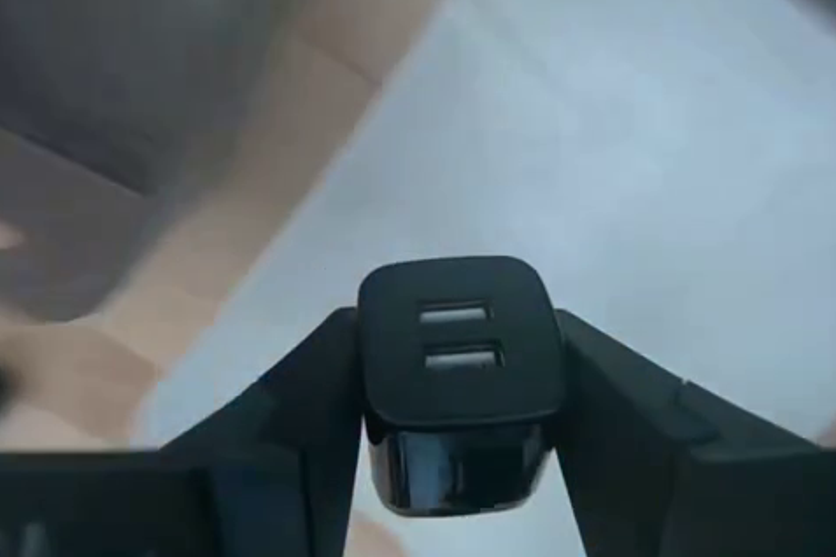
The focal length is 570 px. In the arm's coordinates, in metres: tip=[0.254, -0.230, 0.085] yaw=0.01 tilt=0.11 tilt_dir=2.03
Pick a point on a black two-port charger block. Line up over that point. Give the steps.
Black two-port charger block: at (454, 379)
Where the gripper would land: (436, 346)
Offset right in the picture ≈ 0.001 m
Offset up in the picture ≈ 0.007 m, after correcting for the viewing angle (in raw pixels, the point is below the landing spot)
Picture right, in the arm's axes = (cos(yaw), sin(yaw)) = (cos(0.01), sin(0.01)) = (1.000, 0.010)
Picture up, in the arm's axes = (-sin(yaw), cos(yaw)) = (-0.010, 1.000)
Move = offset right · picture right + offset up · picture up = 0.001 · (1.000, 0.010) + 0.007 · (-0.010, 1.000) = (0.001, 0.007) m
Goal = tip + move = (0.254, -0.230) + (0.001, 0.007) = (0.255, -0.223) m
Distance to move = √(0.001² + 0.007²) = 0.007 m
Lined up already (within 0.02 m)? 0.007 < 0.02, so yes
